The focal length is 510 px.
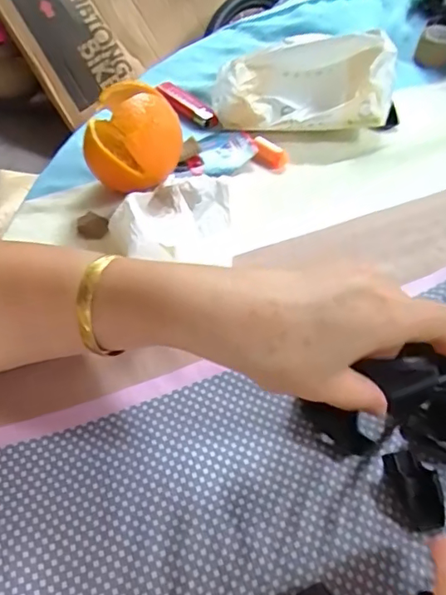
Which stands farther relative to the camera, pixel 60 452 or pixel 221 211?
pixel 221 211

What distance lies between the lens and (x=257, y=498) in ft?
0.86

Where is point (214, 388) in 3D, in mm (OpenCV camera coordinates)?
(-5, 56, 307)

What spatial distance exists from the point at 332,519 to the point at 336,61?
0.41 m

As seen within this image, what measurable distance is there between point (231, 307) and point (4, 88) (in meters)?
2.39

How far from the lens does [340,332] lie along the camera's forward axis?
0.22m

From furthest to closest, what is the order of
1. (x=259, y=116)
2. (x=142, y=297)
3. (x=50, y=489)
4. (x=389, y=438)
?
(x=259, y=116) > (x=389, y=438) > (x=50, y=489) > (x=142, y=297)

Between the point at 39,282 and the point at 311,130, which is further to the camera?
the point at 311,130

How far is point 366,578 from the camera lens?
241mm

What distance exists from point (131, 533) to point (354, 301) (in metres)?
0.16

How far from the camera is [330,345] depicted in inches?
8.86

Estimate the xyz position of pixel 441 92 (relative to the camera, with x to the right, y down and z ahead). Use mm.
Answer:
(213, -198, 558)

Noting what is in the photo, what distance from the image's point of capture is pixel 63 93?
83.89 inches

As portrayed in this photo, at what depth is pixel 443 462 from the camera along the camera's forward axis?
283 millimetres

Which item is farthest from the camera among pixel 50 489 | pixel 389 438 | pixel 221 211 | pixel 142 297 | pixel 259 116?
pixel 259 116

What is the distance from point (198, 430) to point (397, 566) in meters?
0.12

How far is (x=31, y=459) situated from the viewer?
0.883 feet

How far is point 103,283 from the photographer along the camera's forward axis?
24.7cm

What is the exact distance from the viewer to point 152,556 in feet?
0.79

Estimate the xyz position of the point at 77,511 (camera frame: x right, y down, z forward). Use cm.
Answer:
(-7.6, 11.3, 25.2)

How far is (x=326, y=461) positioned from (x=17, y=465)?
17.2 centimetres

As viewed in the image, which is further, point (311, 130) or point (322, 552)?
point (311, 130)

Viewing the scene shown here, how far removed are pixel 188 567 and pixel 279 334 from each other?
0.12 metres
